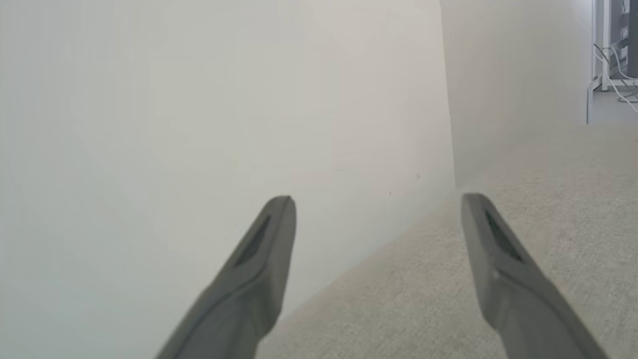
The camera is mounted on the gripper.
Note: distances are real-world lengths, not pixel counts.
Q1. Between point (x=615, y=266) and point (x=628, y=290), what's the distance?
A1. about 23 millimetres

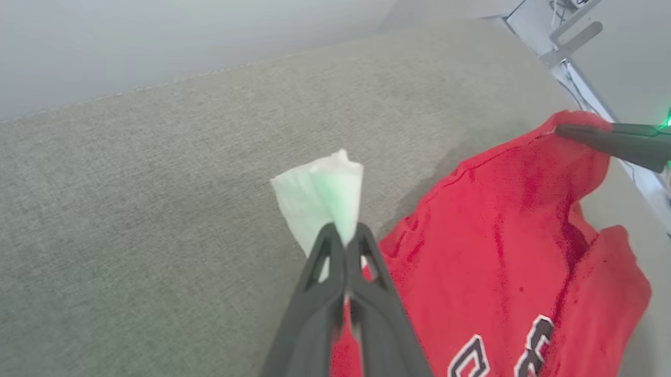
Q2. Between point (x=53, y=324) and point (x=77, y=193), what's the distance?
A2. about 61 millimetres

